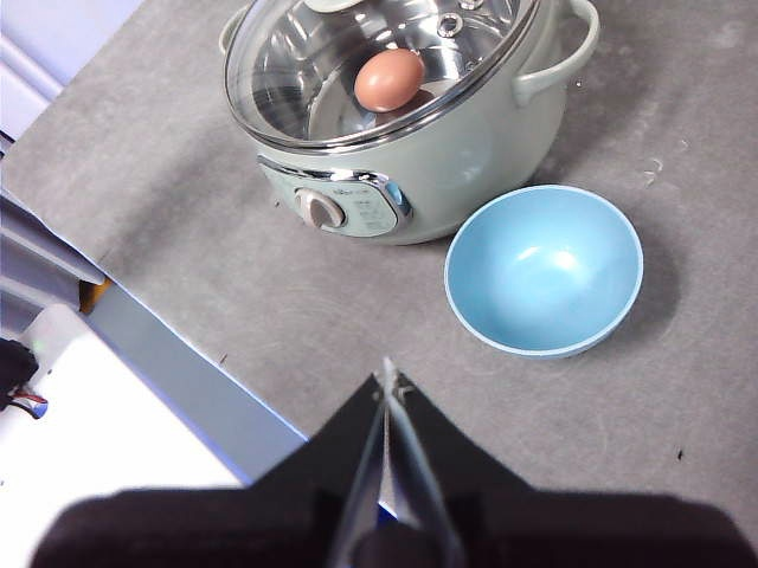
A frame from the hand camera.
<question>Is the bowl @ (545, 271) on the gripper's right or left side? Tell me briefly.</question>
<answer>Confirmed: right.</answer>
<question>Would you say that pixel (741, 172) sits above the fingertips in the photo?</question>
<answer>Yes.</answer>
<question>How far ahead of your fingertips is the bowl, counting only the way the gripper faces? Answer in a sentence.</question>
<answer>I'd say 0.239 meters.</answer>
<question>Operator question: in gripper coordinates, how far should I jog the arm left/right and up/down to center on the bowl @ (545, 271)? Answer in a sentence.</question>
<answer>Shift 0.112 meters to the right and 0.057 meters down.</answer>
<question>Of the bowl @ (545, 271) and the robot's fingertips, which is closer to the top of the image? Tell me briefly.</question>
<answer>The bowl @ (545, 271) is nearer the top of the image than the robot's fingertips.</answer>
